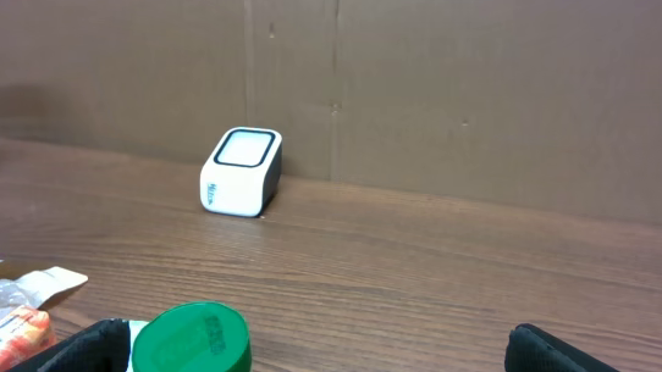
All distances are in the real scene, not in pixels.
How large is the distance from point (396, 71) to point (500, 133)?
0.553 ft

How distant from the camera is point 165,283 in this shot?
39.3 cm

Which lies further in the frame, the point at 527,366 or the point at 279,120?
the point at 279,120

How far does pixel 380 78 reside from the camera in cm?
57.4

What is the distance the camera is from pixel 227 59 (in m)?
0.623

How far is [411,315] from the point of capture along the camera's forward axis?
369 millimetres

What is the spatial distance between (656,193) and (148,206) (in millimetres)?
691

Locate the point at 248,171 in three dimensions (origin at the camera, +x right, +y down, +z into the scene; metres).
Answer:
(-0.108, -0.019, 0.518)

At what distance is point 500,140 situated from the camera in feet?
1.847

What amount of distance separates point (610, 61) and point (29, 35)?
0.928 metres

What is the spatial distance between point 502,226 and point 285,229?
291 millimetres

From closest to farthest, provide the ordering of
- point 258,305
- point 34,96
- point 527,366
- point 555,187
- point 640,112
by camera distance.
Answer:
1. point 527,366
2. point 258,305
3. point 640,112
4. point 555,187
5. point 34,96

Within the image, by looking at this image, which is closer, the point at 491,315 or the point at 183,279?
the point at 491,315

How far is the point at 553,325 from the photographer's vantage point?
0.367 meters

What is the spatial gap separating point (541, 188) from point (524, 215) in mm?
46

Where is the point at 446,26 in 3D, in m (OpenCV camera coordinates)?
(0.151, -0.209, 0.528)

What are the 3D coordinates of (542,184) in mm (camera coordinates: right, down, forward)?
(301, -2, 571)

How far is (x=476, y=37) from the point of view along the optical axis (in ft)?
1.718

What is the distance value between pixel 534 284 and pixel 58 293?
0.483 m

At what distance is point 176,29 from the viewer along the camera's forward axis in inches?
24.74

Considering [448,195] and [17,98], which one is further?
[17,98]

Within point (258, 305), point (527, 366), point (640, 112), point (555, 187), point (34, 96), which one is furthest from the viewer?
point (34, 96)

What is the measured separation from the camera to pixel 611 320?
1.233 feet
